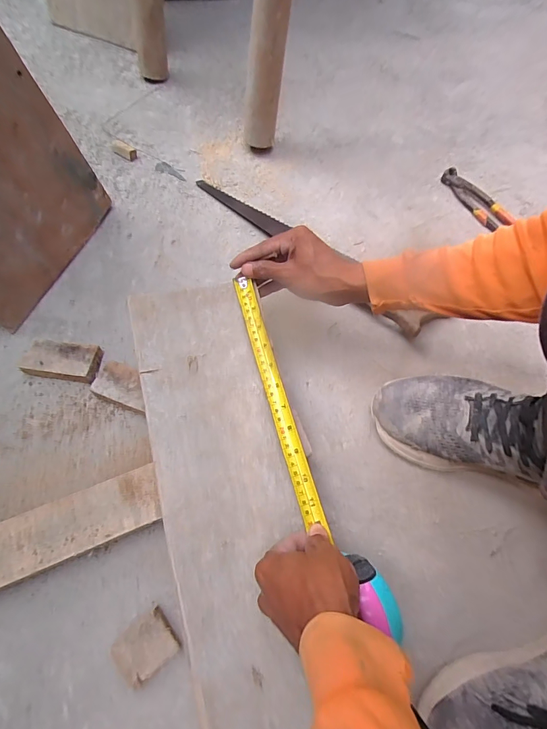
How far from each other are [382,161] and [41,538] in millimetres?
788

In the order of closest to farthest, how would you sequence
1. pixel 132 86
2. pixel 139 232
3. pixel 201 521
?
1. pixel 201 521
2. pixel 139 232
3. pixel 132 86

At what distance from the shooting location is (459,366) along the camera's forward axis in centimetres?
52.3

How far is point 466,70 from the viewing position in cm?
84.5

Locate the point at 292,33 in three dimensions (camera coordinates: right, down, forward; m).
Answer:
(0.043, -0.731, 0.816)

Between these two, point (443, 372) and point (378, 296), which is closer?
point (378, 296)

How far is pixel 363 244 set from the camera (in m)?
0.612

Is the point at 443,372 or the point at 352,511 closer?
the point at 352,511

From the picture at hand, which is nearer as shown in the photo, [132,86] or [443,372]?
[443,372]

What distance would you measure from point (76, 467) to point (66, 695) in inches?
8.24

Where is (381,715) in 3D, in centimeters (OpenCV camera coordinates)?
(5.0, 16.2, 17.1)

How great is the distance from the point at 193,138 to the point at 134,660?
78.5 centimetres

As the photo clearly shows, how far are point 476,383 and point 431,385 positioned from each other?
5.2cm

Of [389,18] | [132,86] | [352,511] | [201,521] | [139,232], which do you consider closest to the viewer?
[201,521]

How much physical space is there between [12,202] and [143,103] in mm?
429

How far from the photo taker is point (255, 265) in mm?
444

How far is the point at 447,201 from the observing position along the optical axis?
662mm

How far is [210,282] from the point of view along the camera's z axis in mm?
561

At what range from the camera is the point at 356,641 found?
8.34 inches

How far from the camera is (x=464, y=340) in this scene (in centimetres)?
53.9

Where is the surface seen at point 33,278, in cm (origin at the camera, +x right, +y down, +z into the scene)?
(-33.4, -12.0, 51.4)

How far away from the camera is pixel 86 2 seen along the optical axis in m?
0.804

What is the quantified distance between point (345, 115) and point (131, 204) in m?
0.467
